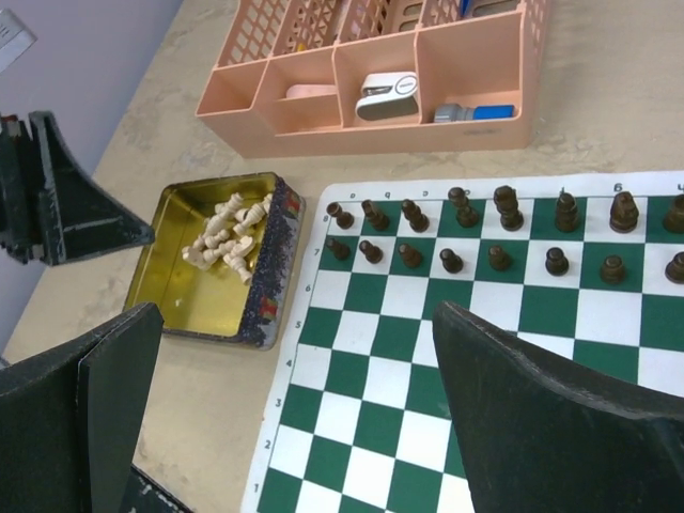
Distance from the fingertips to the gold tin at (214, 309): 364 mm.
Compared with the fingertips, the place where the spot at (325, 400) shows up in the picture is lower.
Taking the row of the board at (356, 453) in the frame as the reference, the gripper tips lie above it.
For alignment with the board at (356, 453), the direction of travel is right.
